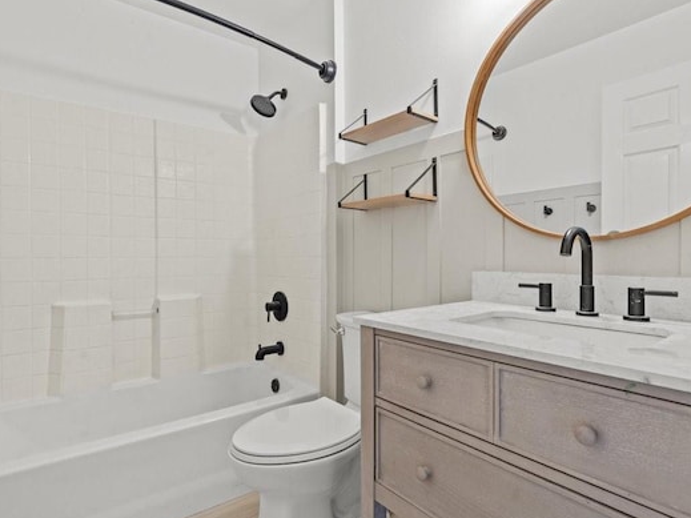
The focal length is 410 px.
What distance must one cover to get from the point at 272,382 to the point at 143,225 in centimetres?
114

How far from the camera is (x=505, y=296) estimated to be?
139 cm

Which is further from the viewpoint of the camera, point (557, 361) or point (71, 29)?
point (71, 29)

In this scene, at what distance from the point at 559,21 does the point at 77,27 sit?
228 centimetres

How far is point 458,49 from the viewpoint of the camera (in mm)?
1574

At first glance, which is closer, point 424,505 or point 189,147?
point 424,505

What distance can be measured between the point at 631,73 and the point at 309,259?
1.49 meters

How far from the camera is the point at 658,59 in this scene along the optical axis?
42.4 inches

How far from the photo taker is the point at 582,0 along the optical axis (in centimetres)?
123

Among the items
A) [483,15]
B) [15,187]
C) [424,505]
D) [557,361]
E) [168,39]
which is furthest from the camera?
[168,39]

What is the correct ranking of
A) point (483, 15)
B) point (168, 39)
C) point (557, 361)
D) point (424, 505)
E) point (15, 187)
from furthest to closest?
point (168, 39) → point (15, 187) → point (483, 15) → point (424, 505) → point (557, 361)

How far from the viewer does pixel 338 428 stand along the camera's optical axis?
4.79 ft

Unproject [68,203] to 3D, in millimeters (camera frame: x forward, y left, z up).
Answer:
(2030, 1413, 285)

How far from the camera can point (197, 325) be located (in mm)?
2376

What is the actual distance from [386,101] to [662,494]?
1.68 metres

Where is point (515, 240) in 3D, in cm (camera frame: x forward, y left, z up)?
(139, -57, 6)

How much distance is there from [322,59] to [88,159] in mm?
1350

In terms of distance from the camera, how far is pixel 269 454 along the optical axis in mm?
1264

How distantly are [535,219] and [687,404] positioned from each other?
2.69 ft

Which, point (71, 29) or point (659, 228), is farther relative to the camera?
point (71, 29)

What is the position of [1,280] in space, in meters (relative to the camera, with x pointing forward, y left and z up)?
(1.85, 1.61, -0.10)

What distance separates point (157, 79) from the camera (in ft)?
7.71

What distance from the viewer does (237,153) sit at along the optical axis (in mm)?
2606
